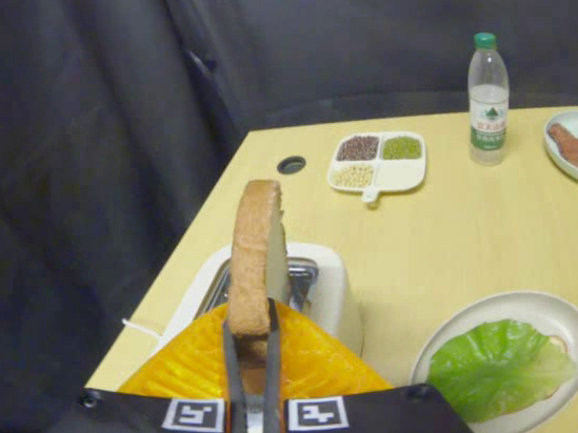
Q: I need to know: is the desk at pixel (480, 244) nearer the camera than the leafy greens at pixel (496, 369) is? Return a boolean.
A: False
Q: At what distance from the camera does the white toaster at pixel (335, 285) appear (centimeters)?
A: 23.7 centimeters, roughly.
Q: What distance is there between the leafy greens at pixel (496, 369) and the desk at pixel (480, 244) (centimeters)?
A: It comes to 20.6 centimeters.
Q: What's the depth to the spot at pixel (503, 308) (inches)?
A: It's about 12.3 inches away.
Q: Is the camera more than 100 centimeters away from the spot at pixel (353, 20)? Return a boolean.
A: False
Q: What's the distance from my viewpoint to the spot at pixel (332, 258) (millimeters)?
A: The camera is 257 millimeters from the spot at pixel (332, 258).
